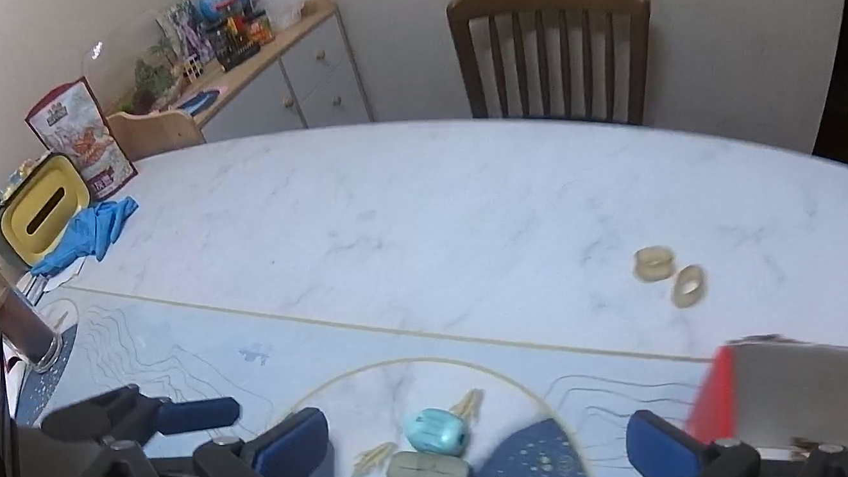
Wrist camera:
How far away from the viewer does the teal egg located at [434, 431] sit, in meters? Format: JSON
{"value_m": 0.288}

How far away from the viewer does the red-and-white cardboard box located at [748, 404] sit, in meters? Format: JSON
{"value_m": 0.225}

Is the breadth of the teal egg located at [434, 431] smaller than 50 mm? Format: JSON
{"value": true}

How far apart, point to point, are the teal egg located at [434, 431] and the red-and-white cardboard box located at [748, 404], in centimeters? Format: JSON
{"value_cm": 18.6}

